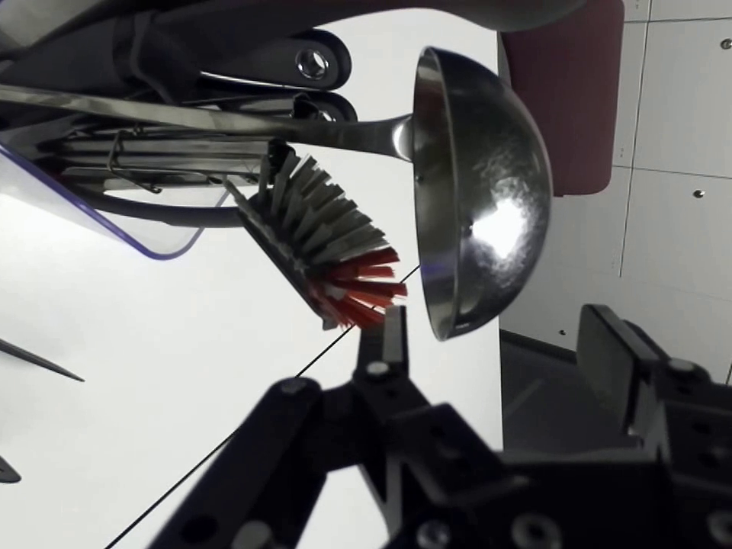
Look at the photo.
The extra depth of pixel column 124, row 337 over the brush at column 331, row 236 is 199 mm.
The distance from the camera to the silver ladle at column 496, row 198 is 130 mm.
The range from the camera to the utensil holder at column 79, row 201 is 205 mm.
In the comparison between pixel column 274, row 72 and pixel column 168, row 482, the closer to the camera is pixel column 274, row 72.
